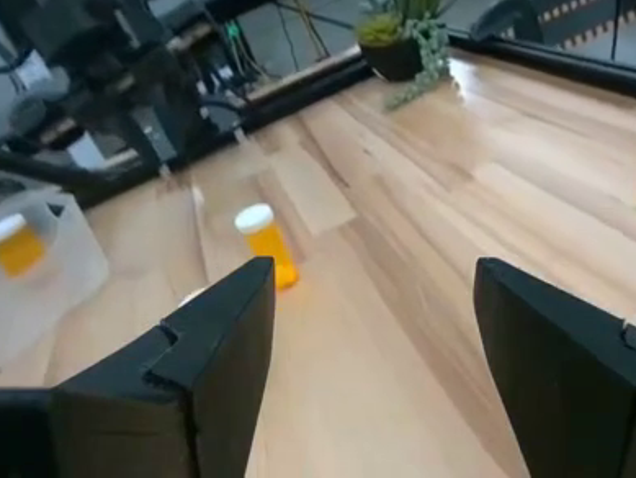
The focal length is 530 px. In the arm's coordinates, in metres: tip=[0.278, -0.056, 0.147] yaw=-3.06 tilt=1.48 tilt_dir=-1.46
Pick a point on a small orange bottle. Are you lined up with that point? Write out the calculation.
Small orange bottle: pixel (257, 225)
Going straight down, the gripper lands: below the image
Gap right in the image ≈ -0.097 m
Gap up in the image ≈ 0.224 m
Image right, in the arm's axes = (cos(yaw), sin(yaw)) = (cos(-3.06), sin(-3.06)) = (-0.997, -0.082)
Image up, in the arm's axes = (-sin(yaw), cos(yaw)) = (0.082, -0.997)
Move = gap right × image right + gap up × image up = -0.097 × (-0.997, -0.082) + 0.224 × (0.082, -0.997) = (0.115, -0.215) m
Goal = tip + move = (0.278, -0.056) + (0.115, -0.215) = (0.393, -0.271) m
Length of the move = √(0.115² + (-0.215)²) = 0.244 m
Lined up (within 0.02 m)? 0.244 ≥ 0.02, so no
